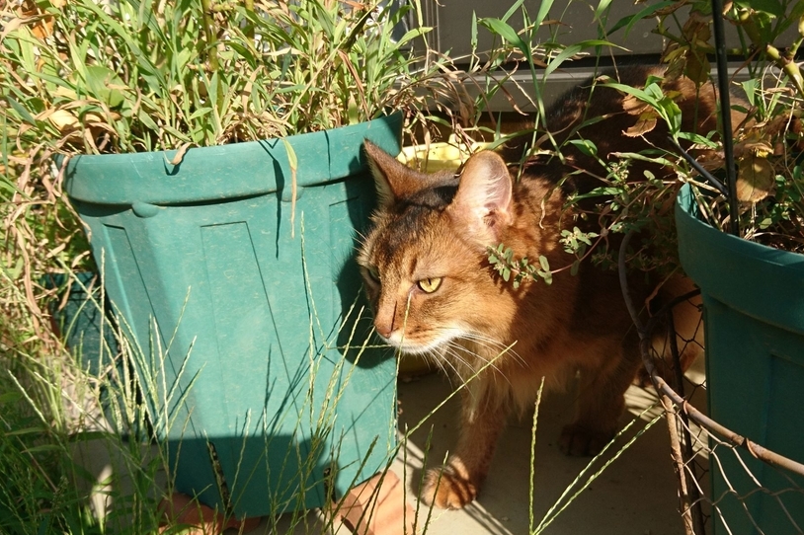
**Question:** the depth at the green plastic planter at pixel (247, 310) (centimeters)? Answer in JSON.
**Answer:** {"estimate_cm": 64}

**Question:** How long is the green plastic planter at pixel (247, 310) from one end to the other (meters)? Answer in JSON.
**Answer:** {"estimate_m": 0.28}

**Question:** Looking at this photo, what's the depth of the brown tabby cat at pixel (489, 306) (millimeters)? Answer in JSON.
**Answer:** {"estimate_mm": 723}

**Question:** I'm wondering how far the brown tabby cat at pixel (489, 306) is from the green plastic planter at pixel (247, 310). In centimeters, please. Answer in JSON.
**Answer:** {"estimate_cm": 20}

